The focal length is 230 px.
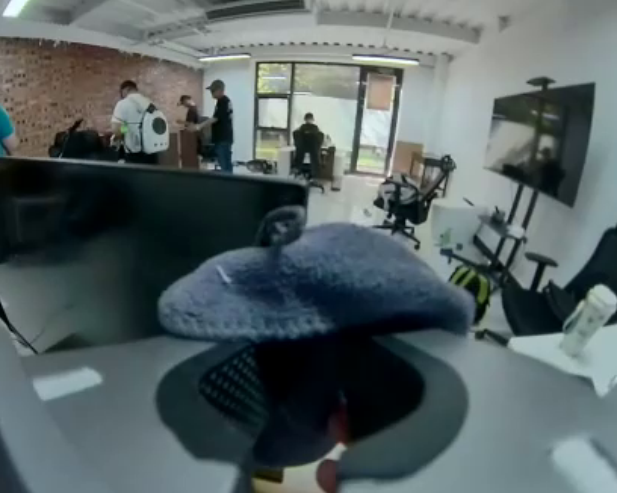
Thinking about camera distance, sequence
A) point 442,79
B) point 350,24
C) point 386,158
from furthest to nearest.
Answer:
point 386,158, point 442,79, point 350,24

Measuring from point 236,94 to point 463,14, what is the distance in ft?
16.286

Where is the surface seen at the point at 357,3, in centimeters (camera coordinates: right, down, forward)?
(64.9, -315.5, 193.2)

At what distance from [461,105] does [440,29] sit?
123.8 cm

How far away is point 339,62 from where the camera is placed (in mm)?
4016

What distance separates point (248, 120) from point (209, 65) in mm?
1770

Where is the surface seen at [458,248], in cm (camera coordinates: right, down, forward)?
(173.1, 7.9, 236.8)

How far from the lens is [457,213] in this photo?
7.582ft

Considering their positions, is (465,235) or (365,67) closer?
(465,235)

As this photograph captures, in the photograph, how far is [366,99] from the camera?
4.290 meters

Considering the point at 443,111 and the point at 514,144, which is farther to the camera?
the point at 443,111

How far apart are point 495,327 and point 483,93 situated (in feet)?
9.531

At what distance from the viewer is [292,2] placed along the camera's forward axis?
5.745ft

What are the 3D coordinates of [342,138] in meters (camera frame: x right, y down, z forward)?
(0.795, -2.493, 4.848)

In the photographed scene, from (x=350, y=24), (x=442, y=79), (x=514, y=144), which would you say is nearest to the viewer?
(x=514, y=144)

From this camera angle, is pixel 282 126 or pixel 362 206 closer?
pixel 362 206

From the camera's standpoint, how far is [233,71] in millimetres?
4370

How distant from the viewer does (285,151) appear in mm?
4437

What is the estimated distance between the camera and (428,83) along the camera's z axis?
357.4cm

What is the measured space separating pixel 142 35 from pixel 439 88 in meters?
5.732

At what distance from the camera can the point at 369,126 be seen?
4.567 meters

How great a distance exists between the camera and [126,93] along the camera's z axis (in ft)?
5.452

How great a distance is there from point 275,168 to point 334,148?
1.528m
